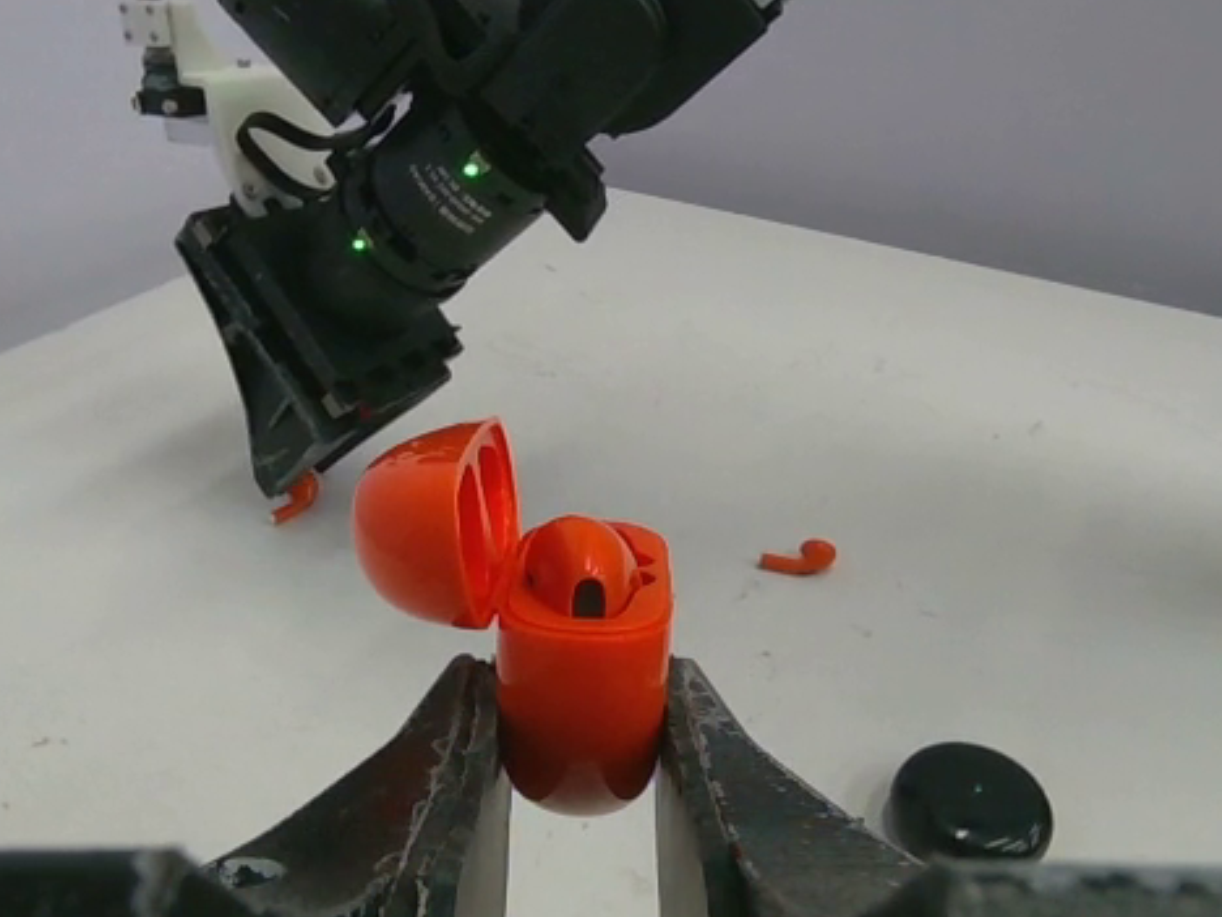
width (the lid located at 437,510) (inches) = 0.8
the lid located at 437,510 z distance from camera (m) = 0.117
